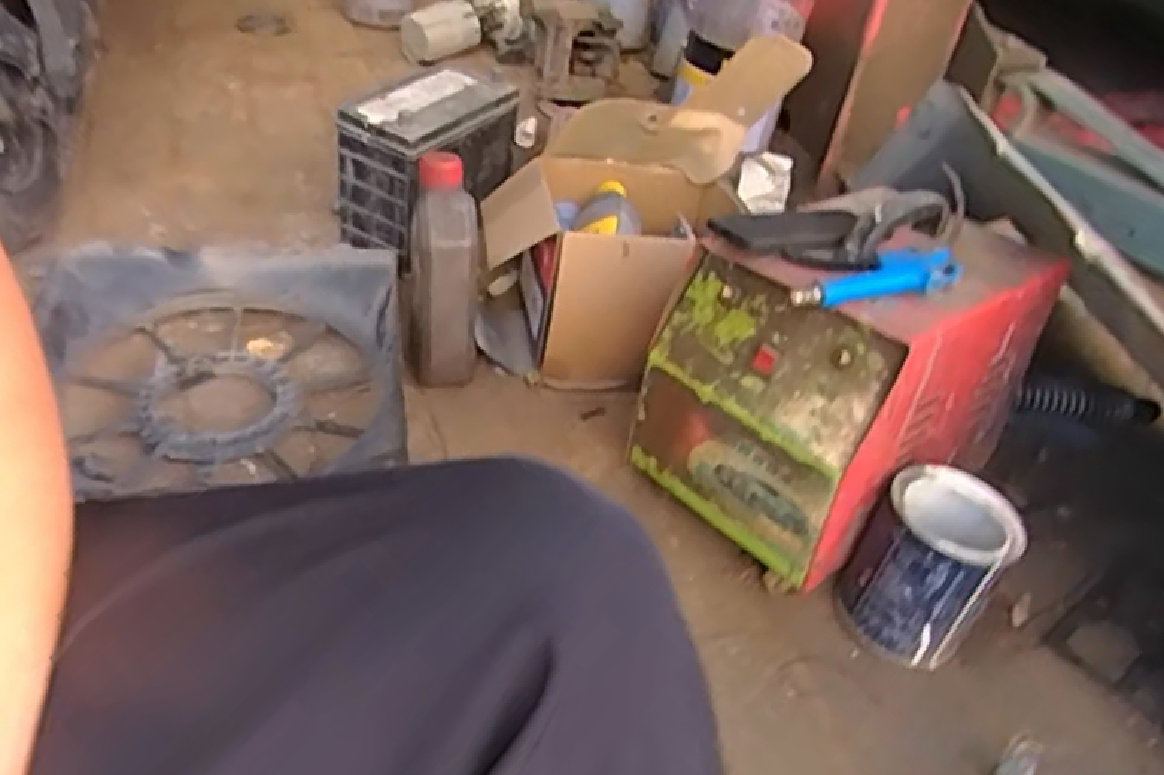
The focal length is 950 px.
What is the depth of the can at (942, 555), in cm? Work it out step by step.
Opposite edges: (983, 480), (866, 645)
Actual size: about 17.2 cm
Size in the image = sqrt((983 - 866)^2 + (645 - 480)^2) = 202 px
Distance from the camera = focal length * actual size / size in the image = 950 * 17.2 / 202 = 80.9 cm
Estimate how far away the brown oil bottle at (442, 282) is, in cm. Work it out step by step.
Opposite edges: (449, 152), (437, 386)
Actual size: about 24.7 cm
Size in the image = sqrt((449 - 437)^2 + (386 - 152)^2) = 234 px
Distance from the camera = focal length * actual size / size in the image = 950 * 24.7 / 234 = 100.3 cm
